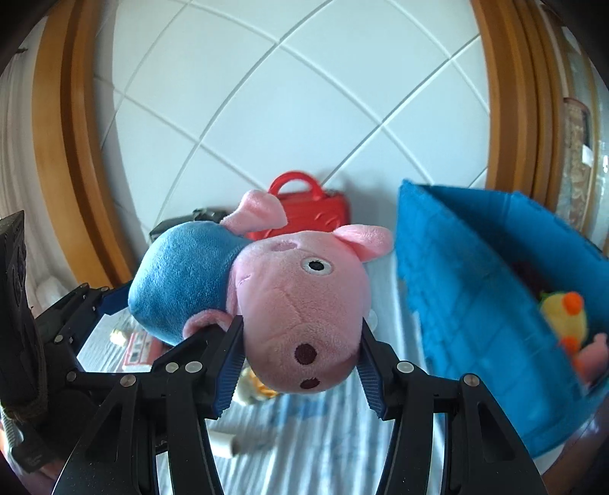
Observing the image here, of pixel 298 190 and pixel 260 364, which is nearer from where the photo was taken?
pixel 260 364

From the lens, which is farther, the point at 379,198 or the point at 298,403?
the point at 379,198

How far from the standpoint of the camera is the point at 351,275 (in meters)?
0.12

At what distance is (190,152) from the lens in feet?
1.87

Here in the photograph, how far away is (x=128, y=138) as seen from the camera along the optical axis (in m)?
0.47

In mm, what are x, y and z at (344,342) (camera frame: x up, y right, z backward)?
(-35, 17, -91)

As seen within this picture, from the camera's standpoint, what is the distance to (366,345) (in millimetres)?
90

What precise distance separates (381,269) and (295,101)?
571 mm

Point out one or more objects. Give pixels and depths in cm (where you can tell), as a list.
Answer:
- yellow duck toy [563,315]
- blue bin [476,285]
- white tube [225,444]: 29.2 cm

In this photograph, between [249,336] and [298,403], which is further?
[298,403]

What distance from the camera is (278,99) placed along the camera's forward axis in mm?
561

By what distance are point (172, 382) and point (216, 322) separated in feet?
0.19

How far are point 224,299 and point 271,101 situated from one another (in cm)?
64.2

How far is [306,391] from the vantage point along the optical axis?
0.09 metres

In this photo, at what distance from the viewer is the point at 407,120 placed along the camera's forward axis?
1.914 feet

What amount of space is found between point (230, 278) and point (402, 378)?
0.10 meters

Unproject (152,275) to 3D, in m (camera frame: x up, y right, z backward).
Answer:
(-0.012, -0.094, -0.126)

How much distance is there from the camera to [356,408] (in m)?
0.35
